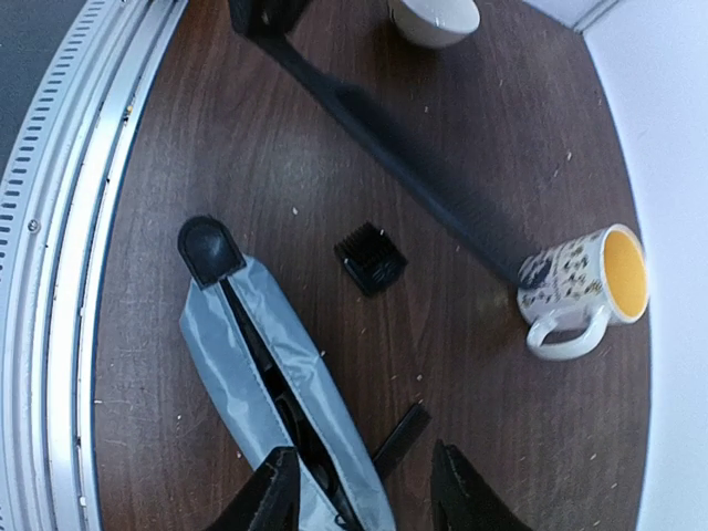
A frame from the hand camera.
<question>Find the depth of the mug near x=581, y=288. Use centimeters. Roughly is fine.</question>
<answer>29 cm</answer>
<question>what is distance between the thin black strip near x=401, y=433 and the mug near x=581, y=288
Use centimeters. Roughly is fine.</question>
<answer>20 cm</answer>
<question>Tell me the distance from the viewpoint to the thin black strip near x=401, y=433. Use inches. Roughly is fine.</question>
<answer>12 in</answer>
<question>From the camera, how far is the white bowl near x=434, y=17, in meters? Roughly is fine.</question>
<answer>0.35 m</answer>
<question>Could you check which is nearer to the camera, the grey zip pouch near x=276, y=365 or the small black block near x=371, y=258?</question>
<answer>the grey zip pouch</answer>
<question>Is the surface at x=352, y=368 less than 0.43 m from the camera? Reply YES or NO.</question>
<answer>YES</answer>
